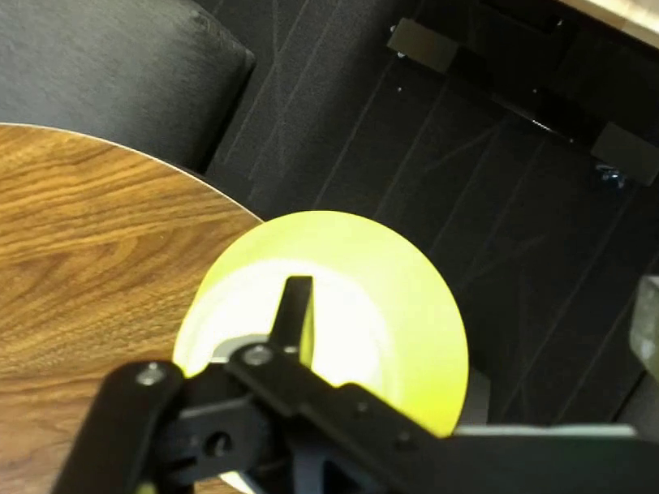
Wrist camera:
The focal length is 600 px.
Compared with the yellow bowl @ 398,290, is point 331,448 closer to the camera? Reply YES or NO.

YES.

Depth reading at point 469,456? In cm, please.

Around 8.1 cm.

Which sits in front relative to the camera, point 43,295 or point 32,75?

Point 43,295.

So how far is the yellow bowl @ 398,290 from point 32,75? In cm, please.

Around 116.0 cm.

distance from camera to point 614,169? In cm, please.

Around 121.3 cm.

